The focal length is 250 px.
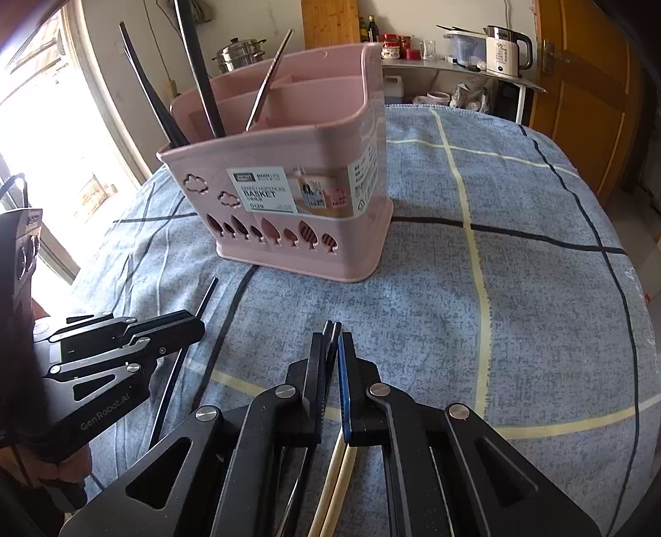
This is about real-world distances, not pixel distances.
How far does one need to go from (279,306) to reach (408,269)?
92 millimetres

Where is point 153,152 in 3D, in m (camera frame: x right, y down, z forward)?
(-0.937, -0.665, 0.993)

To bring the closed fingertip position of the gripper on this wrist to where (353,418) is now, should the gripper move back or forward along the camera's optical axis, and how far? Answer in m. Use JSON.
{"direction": "back", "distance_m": 0.062}

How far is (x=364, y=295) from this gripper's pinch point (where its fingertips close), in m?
0.05

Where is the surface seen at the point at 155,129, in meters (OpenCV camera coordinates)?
(-0.924, -0.792, 0.948)

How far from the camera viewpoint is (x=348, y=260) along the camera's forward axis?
165 millimetres

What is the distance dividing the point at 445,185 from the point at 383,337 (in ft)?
0.54

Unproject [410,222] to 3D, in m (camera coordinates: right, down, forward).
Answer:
(0.067, -0.045, 0.198)

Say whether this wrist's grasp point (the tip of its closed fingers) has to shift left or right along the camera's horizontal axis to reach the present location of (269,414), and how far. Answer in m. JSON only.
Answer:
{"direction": "left", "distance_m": 0.018}

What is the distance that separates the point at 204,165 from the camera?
5.10 inches

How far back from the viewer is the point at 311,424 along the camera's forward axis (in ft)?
0.21

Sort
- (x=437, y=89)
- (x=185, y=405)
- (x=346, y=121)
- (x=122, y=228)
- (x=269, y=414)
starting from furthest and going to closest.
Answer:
(x=437, y=89), (x=122, y=228), (x=185, y=405), (x=346, y=121), (x=269, y=414)

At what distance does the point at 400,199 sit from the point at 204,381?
0.21m

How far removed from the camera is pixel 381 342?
14.4cm

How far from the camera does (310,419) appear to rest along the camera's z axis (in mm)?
67

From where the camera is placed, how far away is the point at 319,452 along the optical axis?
0.11m

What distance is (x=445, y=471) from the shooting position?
51 mm

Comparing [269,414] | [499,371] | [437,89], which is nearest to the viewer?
[269,414]

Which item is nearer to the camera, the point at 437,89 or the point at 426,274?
the point at 426,274

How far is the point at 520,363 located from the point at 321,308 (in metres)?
0.13

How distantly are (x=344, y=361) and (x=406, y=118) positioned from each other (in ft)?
1.24

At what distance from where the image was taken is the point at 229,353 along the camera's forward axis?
0.16 m

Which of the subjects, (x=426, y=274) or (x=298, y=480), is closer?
(x=298, y=480)

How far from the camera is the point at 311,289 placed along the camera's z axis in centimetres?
17.5

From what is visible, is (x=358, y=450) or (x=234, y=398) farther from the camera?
(x=234, y=398)

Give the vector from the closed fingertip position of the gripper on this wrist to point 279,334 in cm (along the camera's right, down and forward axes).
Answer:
(-3.3, 0.0, 3.0)

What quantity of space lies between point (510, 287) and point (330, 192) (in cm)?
13.7
